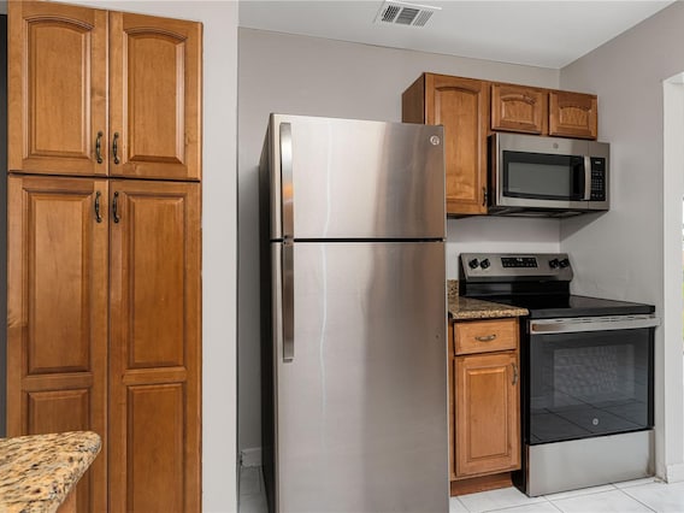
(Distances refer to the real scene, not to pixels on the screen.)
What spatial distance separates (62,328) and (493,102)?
7.99 feet

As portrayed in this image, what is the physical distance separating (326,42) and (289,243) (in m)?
1.61

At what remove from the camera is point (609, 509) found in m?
2.08

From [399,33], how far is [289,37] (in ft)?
2.18

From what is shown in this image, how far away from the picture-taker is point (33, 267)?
1.53 m

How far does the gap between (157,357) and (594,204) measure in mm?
2574

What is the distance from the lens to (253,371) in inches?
103

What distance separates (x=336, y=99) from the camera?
107 inches

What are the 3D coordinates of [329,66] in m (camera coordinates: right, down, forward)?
(-0.08, -1.18, 2.71)

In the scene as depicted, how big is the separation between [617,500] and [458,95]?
2.31 metres

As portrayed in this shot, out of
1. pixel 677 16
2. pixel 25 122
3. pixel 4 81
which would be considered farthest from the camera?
pixel 677 16

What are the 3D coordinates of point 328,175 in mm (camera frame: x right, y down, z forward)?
(-57, -336, 1796)

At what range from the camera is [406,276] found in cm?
188

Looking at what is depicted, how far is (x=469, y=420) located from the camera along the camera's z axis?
2184 mm

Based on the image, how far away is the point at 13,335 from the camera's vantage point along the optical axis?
150cm

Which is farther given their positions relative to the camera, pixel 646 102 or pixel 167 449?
pixel 646 102

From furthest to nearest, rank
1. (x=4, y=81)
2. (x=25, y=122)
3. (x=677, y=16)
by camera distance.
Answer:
(x=677, y=16) > (x=4, y=81) > (x=25, y=122)

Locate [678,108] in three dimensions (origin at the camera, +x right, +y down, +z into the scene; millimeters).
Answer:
(1844, -808, 2354)

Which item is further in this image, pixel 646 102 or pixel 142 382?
pixel 646 102

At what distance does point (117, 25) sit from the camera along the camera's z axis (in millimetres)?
1570

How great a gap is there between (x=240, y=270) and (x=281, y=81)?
1.17 metres

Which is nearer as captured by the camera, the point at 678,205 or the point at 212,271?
the point at 212,271

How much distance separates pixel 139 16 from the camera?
1591 millimetres
